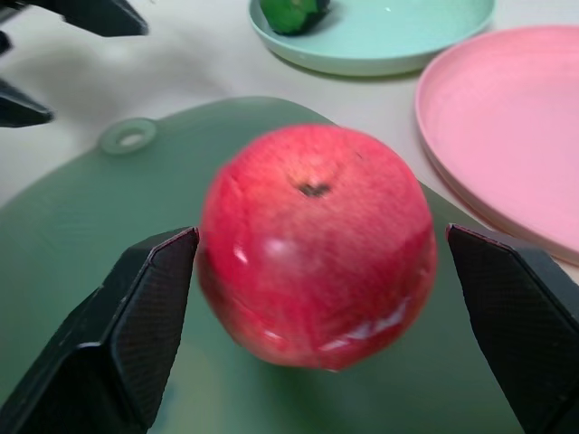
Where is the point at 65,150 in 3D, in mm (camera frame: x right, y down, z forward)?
(-138, -42, 223)

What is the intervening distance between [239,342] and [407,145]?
16.1cm

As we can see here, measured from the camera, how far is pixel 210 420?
4.24 inches

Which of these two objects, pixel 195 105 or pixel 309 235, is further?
pixel 195 105

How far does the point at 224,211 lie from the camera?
3.62 inches

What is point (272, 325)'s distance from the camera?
81mm

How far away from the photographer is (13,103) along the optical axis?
132 mm

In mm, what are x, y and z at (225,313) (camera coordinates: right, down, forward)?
(-15, 25, 90)

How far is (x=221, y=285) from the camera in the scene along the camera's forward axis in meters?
0.089

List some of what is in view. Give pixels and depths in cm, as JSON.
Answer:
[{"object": "red apple", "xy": [317, 244], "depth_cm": 7.9}]

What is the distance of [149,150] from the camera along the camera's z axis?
214mm

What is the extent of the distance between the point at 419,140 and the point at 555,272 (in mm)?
154

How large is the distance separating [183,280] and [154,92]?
215 millimetres

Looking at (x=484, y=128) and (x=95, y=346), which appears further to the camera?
(x=484, y=128)

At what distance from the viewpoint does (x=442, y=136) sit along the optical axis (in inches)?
7.92

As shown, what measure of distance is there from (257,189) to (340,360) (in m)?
0.046

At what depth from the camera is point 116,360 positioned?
2.24 inches

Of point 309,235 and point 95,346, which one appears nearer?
point 95,346
